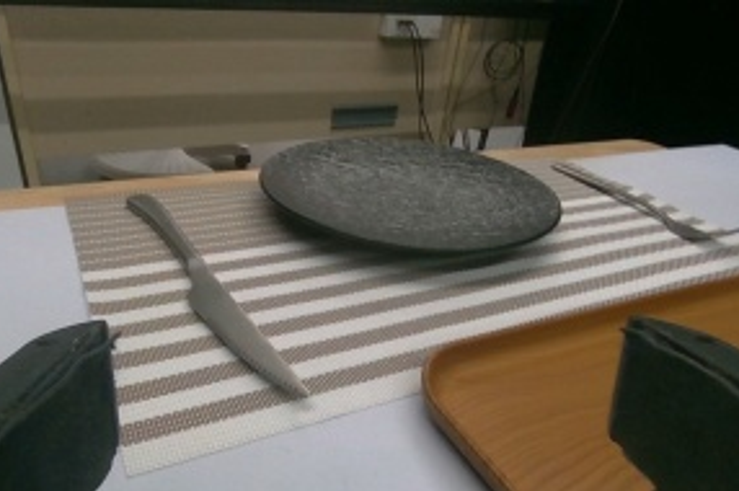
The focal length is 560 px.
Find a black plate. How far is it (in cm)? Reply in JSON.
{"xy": [409, 195], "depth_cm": 41.5}
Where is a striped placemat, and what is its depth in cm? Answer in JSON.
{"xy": [355, 308], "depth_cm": 29.2}
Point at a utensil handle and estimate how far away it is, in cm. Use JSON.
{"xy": [143, 202], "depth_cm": 37.7}
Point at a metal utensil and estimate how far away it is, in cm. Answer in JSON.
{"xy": [618, 189], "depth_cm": 47.7}
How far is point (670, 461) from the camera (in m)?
0.084
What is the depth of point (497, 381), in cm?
24.5
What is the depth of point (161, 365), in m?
0.244
